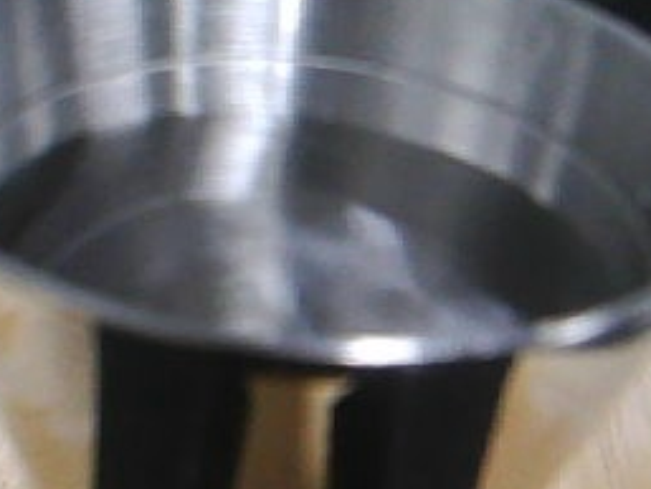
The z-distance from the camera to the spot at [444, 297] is 9.1 centimetres.
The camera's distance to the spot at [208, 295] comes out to 9.1 centimetres.
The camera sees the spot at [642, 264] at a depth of 7.7 centimetres.
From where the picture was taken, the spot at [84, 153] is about 8.6 centimetres away.
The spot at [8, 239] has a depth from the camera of 8.1 centimetres.
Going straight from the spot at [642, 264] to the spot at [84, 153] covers 3.7 centimetres.
